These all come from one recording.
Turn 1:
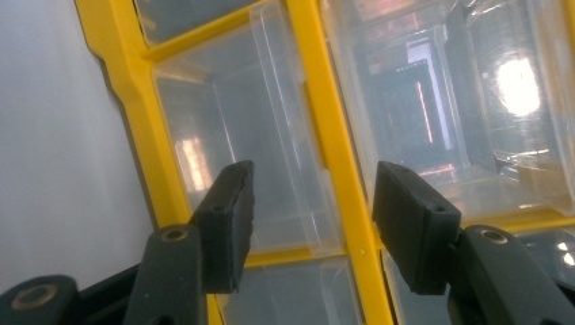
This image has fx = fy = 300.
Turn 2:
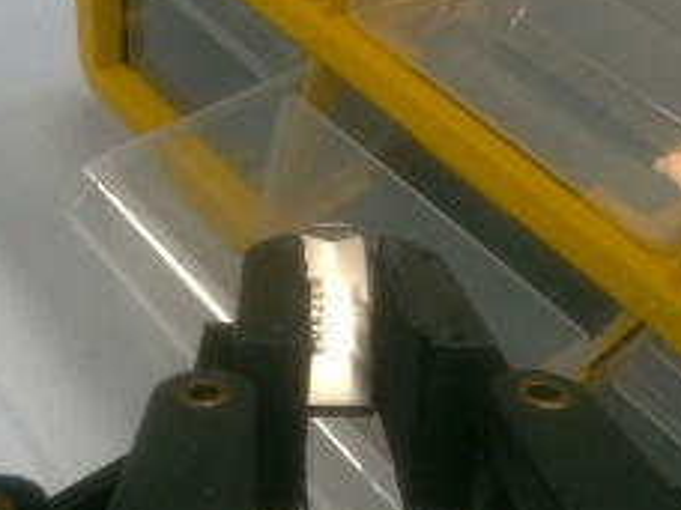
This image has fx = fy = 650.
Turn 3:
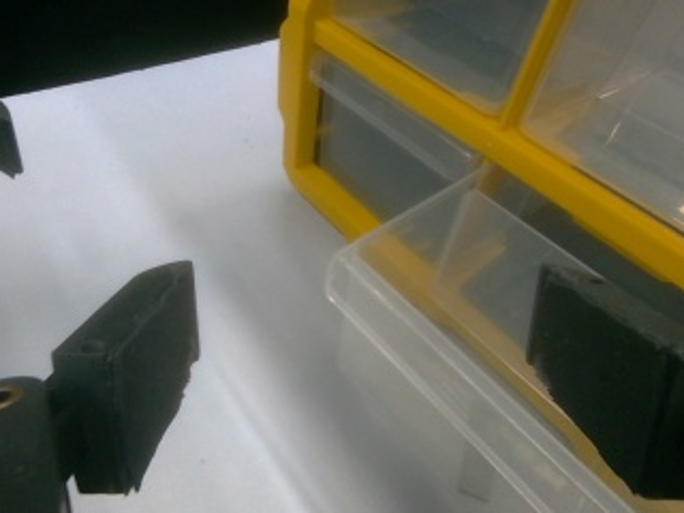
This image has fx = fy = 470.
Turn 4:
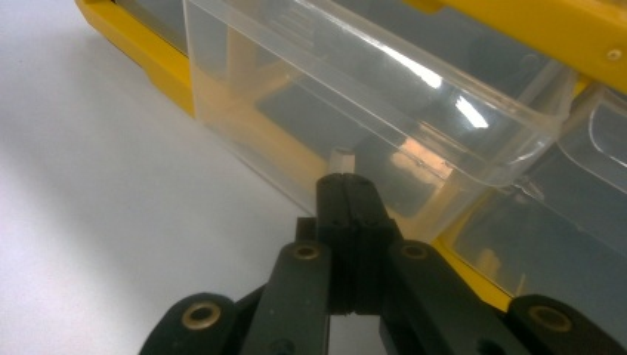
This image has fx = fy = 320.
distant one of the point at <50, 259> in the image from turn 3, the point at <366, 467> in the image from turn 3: The point at <50, 259> in the image from turn 3.
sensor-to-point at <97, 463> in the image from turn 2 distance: 21.5 centimeters.
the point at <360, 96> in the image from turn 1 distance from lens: 13.7 centimeters.
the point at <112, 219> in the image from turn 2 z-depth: 15.5 centimeters.
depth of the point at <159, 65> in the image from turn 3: 42.6 centimeters.
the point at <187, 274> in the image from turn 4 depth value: 13.4 centimeters.
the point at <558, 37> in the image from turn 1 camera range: 10.6 centimeters.
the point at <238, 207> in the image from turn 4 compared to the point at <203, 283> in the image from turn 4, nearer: The point at <203, 283> in the image from turn 4.
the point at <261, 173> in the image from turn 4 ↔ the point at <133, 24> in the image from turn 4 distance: 12.6 centimeters.
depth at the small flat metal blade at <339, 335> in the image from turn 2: 9.2 centimeters.
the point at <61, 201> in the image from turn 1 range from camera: 12.7 centimeters.
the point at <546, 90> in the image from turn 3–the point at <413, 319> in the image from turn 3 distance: 10.4 centimeters.
